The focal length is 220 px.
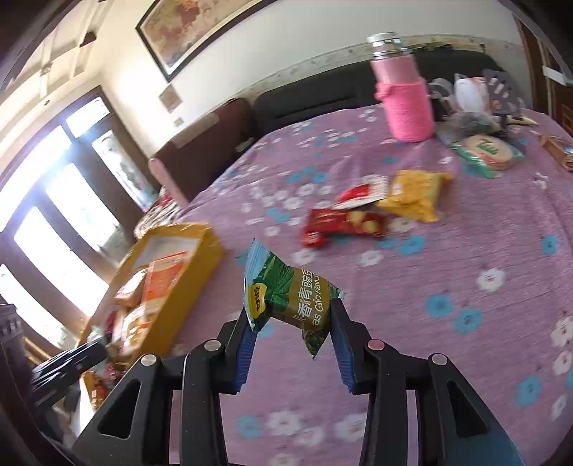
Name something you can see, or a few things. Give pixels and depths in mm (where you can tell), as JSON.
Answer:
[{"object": "round biscuit pack", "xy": [487, 151]}, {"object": "small red-and-white packet", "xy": [358, 195], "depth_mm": 229}, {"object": "yellow packet", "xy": [415, 193], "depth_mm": 181}, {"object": "pink-sleeved bottle", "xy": [404, 96], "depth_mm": 235}, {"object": "red packet", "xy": [340, 223], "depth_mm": 216}, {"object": "green pea snack packet", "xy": [290, 293], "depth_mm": 106}]

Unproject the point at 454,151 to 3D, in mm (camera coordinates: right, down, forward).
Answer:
(228, -133, 227)

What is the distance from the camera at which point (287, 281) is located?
4.38 inches

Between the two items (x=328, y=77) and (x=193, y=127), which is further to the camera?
(x=193, y=127)

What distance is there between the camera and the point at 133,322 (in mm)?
239

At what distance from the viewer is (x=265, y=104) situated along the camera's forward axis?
137.1 centimetres

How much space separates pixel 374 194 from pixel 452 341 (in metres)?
0.161

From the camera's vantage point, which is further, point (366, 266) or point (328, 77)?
point (328, 77)

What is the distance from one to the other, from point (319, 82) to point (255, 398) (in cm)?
155.1

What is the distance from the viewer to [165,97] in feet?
5.758

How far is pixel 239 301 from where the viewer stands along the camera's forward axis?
225 mm

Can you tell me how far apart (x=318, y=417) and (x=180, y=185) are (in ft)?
4.648

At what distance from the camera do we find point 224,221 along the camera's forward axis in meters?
0.353

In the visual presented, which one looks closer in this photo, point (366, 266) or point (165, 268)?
point (366, 266)

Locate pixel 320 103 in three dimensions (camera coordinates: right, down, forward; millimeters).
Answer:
(183, -923, 1196)

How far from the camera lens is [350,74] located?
3.316ft

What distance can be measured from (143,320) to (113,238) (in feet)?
10.057

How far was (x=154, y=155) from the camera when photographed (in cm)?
108.3
